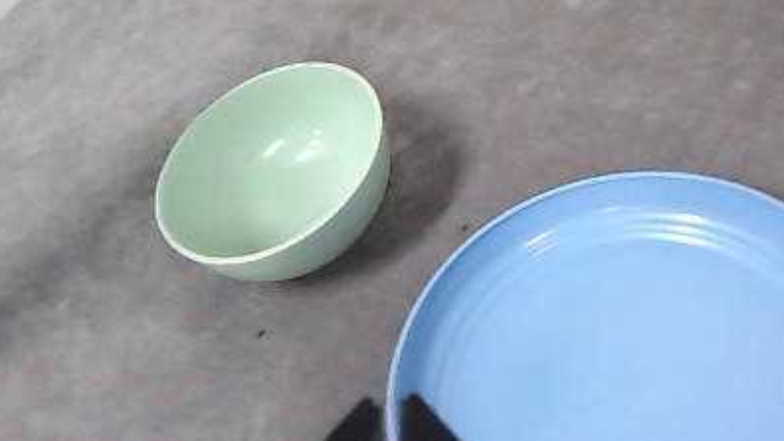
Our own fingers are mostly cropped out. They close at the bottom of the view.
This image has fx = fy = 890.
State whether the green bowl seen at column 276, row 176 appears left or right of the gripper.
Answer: left
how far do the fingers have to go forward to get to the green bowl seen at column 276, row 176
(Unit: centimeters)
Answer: 40.7
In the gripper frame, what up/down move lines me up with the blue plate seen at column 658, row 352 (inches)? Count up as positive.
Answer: -4.7
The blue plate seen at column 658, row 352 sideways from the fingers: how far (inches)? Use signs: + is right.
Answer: +4.5
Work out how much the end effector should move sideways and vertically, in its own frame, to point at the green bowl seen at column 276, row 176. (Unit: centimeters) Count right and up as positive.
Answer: -6.7, -10.3
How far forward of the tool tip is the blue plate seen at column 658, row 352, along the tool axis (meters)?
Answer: 0.225
